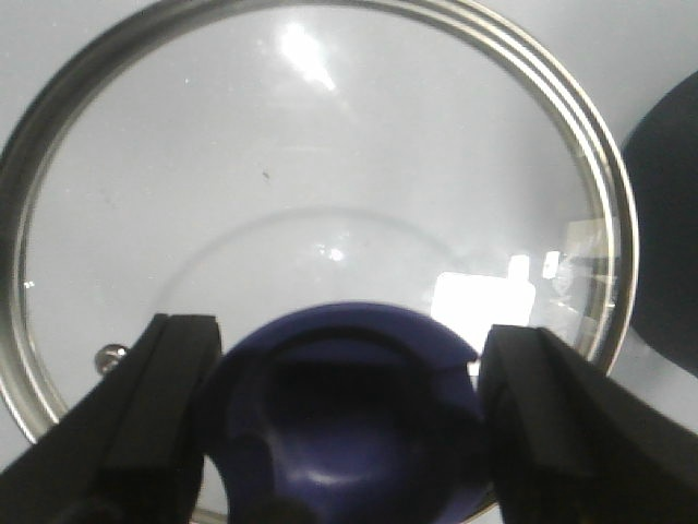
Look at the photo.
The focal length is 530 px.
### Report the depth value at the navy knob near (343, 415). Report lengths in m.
0.096 meters

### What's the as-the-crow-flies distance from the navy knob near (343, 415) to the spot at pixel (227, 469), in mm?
22 millimeters

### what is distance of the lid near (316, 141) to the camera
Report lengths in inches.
9.7 inches

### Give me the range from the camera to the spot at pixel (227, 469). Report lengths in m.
0.093 meters

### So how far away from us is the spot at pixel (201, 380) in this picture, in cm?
9.3 centimeters

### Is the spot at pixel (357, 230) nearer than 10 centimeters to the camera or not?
nope

